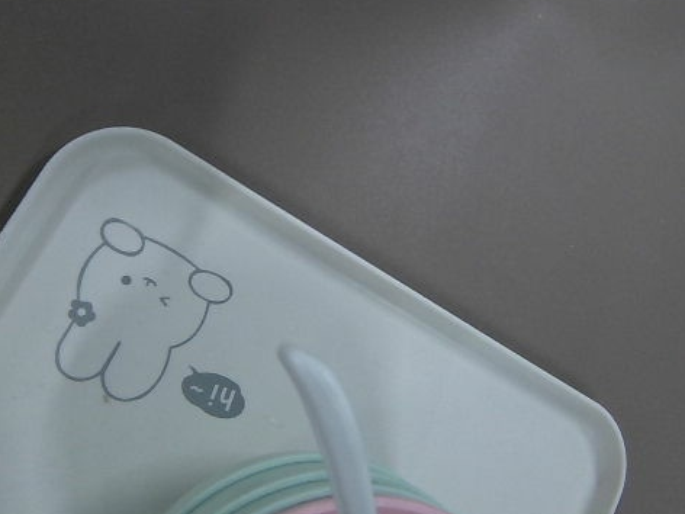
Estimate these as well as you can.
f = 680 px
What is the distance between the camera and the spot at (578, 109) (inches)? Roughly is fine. 14 in
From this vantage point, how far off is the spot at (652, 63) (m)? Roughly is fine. 0.37 m
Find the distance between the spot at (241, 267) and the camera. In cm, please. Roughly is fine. 28 cm
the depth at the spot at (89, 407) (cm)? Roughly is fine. 26 cm
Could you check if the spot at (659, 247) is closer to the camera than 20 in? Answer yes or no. yes
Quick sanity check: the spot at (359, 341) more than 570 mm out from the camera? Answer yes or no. no
